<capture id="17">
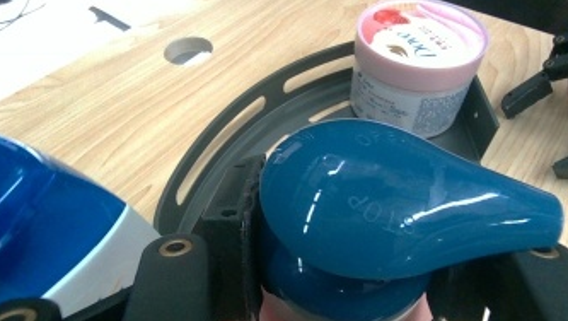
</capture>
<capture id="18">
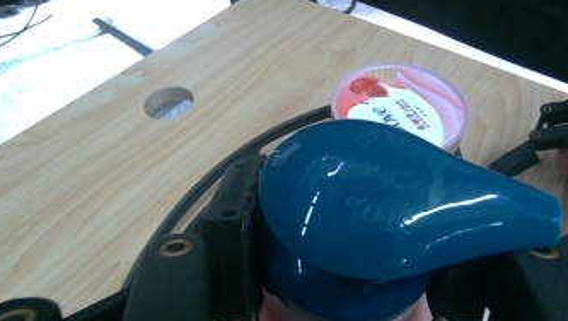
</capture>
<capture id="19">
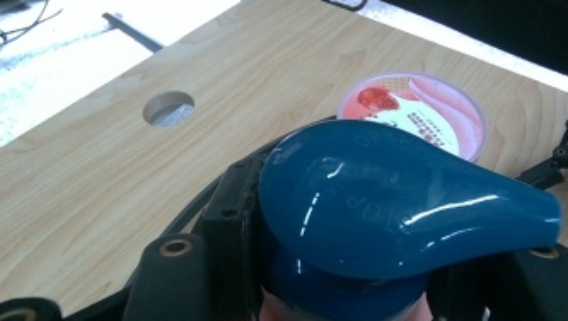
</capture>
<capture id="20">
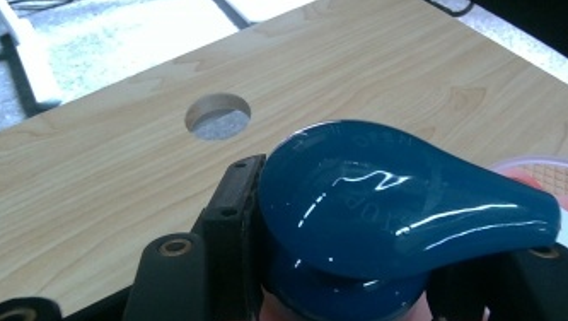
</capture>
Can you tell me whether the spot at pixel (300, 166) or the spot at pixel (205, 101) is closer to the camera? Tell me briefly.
Going with the spot at pixel (300, 166).

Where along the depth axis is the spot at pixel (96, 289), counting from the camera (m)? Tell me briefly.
It's 0.209 meters away.

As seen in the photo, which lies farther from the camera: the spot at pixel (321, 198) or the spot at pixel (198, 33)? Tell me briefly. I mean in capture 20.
Probably the spot at pixel (198, 33).

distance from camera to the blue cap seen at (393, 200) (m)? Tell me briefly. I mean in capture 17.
Its depth is about 0.071 meters.

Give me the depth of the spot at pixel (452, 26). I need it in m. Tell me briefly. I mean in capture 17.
The spot at pixel (452, 26) sits about 0.274 meters away.

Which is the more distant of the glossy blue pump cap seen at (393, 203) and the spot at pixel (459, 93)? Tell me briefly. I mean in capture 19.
The more distant is the spot at pixel (459, 93).

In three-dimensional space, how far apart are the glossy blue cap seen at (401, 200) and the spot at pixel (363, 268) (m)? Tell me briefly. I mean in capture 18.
0.015 meters

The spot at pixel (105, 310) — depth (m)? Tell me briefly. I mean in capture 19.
It's roughly 0.067 meters from the lens.

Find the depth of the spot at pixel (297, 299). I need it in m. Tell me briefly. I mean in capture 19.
Maybe 0.079 meters.

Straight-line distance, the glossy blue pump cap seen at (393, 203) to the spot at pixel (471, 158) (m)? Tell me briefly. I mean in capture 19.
About 0.171 meters.

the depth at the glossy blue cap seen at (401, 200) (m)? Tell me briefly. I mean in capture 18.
I'd estimate 0.070 meters.

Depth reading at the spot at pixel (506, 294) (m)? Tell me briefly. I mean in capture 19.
The spot at pixel (506, 294) sits about 0.068 meters away.

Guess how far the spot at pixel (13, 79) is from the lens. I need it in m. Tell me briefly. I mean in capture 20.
1.273 meters or so.

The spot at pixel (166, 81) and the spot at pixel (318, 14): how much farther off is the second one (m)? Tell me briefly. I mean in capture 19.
Around 0.063 meters, I think.

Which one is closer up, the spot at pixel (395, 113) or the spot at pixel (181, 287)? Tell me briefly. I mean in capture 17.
The spot at pixel (181, 287) is nearer.

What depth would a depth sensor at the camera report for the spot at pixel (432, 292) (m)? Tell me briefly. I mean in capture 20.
Its depth is about 0.083 meters.

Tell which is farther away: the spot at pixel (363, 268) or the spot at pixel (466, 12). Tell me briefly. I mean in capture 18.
the spot at pixel (466, 12)

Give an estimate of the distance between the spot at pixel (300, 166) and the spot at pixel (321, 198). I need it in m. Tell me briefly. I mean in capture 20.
It comes to 0.009 meters.

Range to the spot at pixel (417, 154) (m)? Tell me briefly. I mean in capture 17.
Its depth is about 0.077 meters.

